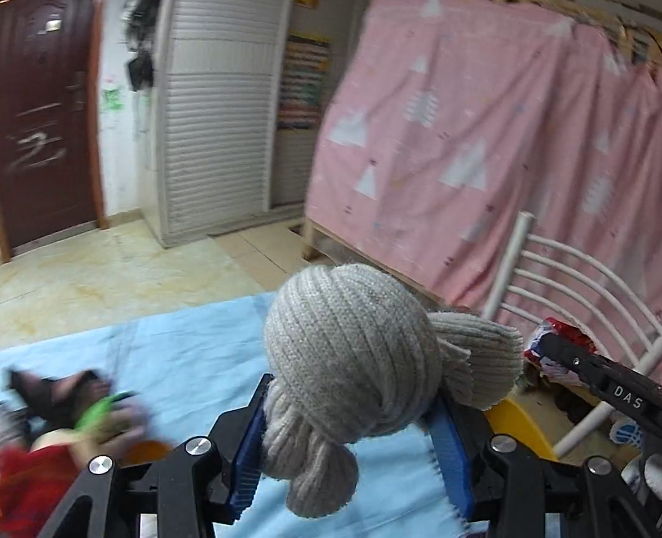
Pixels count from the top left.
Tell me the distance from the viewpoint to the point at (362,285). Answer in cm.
9.7cm
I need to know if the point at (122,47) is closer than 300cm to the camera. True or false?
true
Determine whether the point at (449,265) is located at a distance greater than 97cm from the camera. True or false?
true
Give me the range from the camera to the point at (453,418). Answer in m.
0.084m
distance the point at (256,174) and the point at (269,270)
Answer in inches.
28.0in
